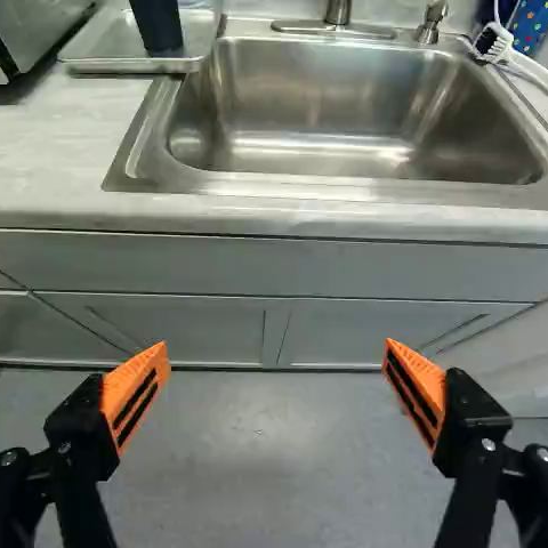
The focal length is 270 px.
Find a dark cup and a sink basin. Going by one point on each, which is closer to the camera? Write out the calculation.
Dark cup: pixel (159, 26), depth ≈ 43.2 cm
Sink basin: pixel (354, 113), depth ≈ 63.8 cm
Compare the depths: 43.2 < 63.8
Closer: dark cup
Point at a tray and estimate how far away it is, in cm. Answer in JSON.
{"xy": [85, 54], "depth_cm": 41.6}
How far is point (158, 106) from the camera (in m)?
0.396
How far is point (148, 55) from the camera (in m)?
0.426
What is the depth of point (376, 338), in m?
0.698
